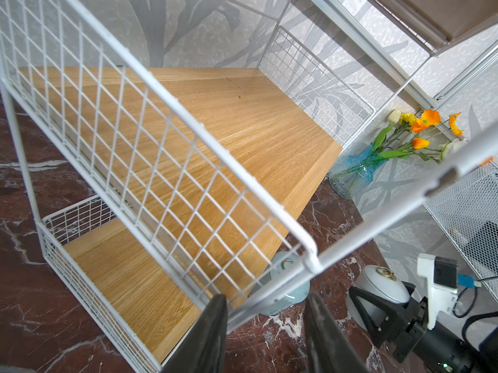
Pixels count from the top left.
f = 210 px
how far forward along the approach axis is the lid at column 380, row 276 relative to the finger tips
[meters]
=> ~0.19 meters.
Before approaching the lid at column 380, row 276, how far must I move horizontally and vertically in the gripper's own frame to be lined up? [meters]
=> Right 0.19 meters, down 0.20 meters.
